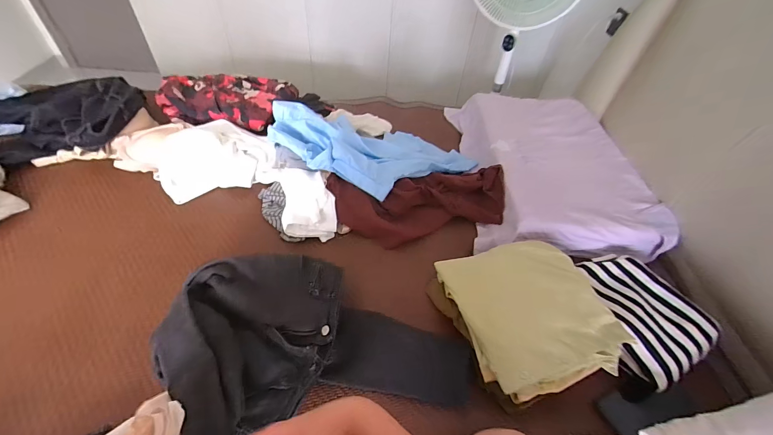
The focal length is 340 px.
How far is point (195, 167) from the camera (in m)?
0.860
